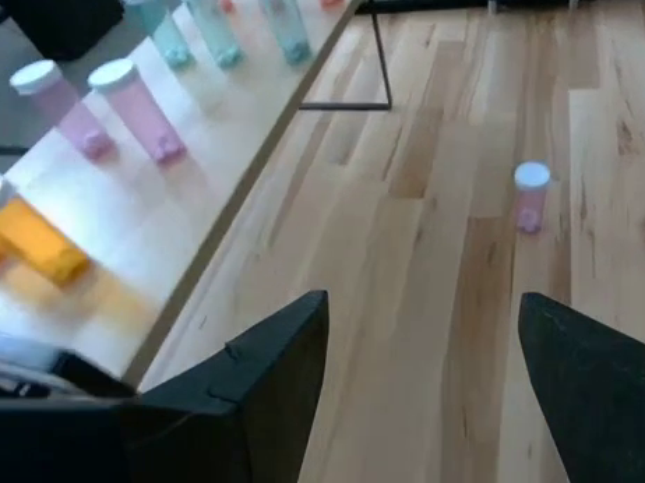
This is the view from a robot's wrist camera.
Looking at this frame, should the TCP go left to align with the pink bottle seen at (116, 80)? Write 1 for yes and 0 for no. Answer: 1
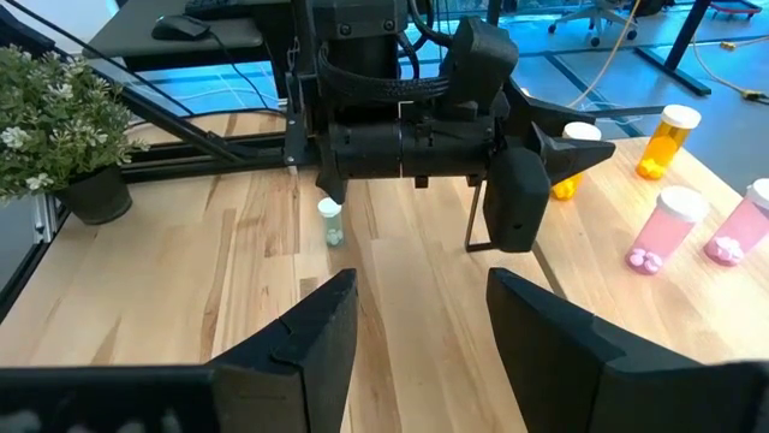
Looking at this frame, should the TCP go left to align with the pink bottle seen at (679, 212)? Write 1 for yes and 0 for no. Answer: 0
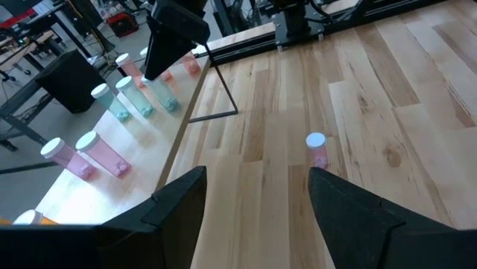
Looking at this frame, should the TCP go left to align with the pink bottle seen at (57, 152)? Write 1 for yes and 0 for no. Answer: 1
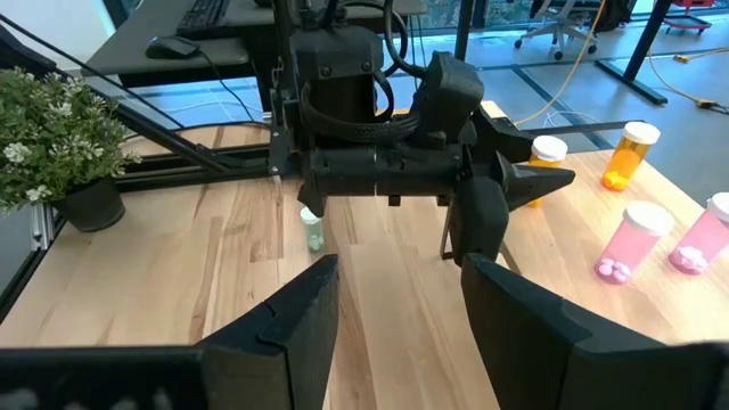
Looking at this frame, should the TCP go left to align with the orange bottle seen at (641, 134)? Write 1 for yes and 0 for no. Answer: 0
